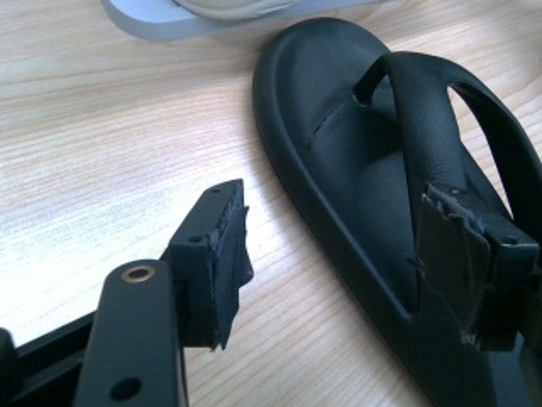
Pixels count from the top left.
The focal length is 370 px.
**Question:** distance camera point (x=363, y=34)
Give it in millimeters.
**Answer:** 222 millimeters

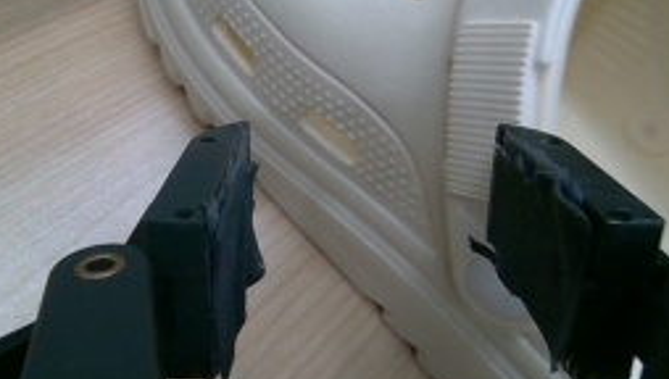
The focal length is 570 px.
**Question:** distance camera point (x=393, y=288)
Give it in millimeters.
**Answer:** 159 millimeters

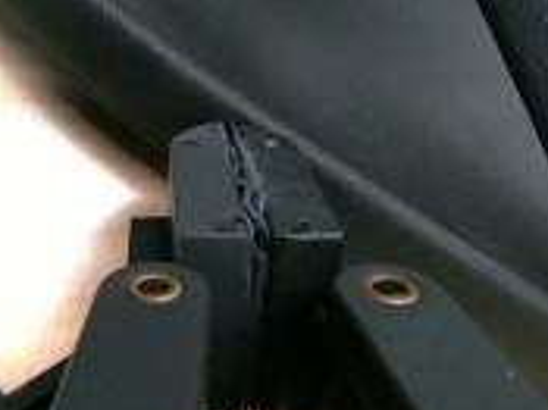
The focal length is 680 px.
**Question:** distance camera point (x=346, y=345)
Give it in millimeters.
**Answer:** 74 millimeters

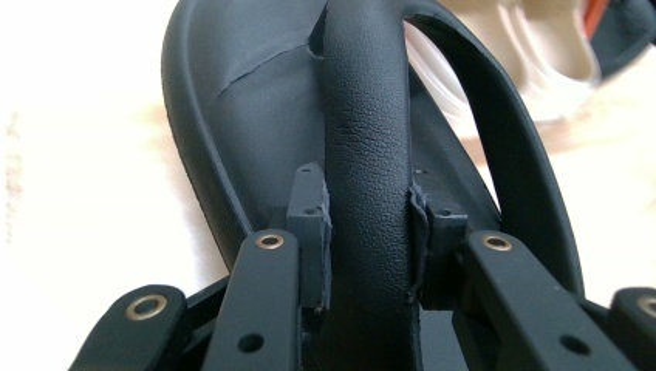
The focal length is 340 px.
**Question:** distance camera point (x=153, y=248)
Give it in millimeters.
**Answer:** 170 millimeters

